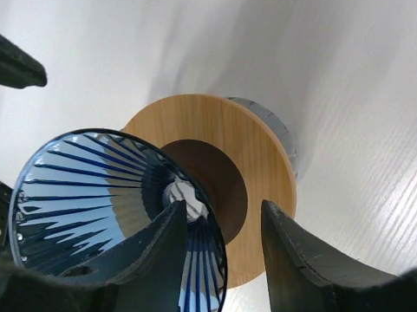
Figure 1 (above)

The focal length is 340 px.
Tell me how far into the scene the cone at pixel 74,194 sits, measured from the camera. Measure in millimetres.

162 millimetres

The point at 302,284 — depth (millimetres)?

65 millimetres

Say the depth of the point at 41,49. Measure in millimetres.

372 millimetres

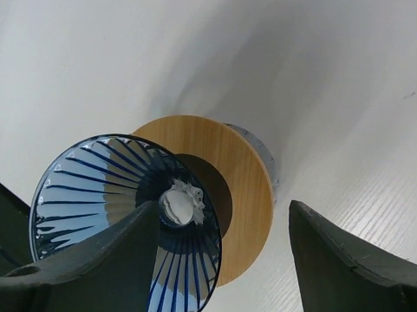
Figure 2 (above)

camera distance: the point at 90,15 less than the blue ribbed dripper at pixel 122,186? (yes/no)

no

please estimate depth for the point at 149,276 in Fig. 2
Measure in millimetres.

127 millimetres

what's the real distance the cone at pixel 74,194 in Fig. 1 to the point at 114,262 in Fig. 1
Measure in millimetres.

90 millimetres

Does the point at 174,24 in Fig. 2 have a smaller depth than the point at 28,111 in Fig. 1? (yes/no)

yes

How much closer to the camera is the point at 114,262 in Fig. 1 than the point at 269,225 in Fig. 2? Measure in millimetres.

131 millimetres

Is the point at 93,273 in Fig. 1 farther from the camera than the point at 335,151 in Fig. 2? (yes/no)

no

